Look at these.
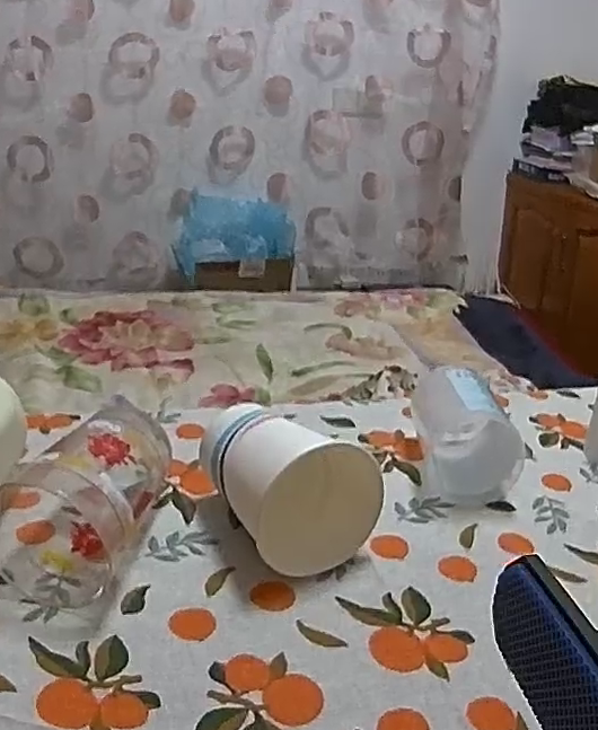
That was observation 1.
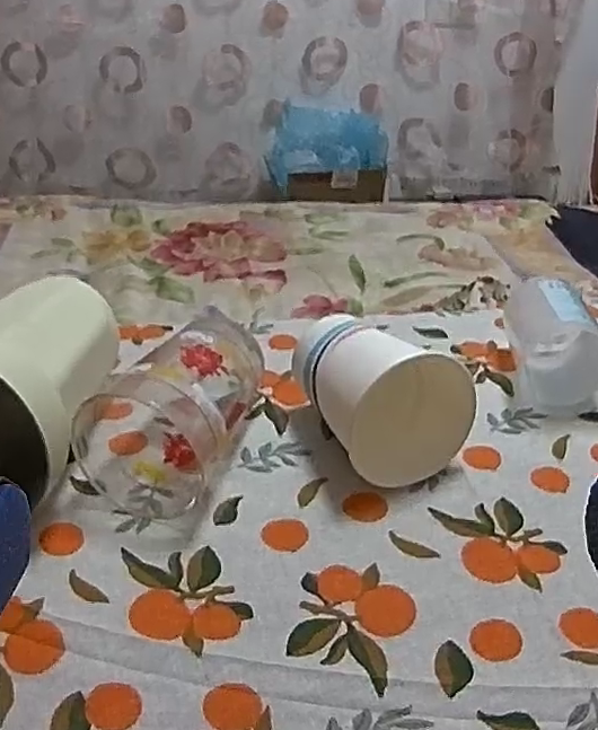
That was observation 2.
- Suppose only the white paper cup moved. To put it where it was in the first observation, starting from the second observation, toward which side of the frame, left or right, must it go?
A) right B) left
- B
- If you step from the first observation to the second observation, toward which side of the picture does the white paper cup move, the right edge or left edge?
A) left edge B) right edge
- B
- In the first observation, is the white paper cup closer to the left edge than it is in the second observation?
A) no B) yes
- B
